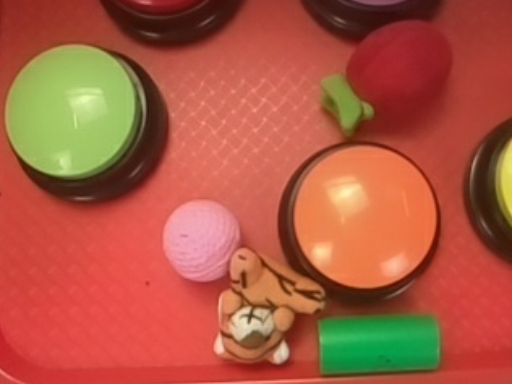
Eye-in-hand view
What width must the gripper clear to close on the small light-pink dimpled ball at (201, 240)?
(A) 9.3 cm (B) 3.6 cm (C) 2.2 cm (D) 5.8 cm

B

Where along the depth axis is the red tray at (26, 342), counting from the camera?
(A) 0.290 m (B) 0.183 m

A

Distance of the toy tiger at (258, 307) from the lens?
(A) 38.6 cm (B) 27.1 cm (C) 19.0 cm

B

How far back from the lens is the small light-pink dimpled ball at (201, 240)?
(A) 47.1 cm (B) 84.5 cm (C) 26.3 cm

C

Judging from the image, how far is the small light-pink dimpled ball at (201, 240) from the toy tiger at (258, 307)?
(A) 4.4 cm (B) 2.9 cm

A

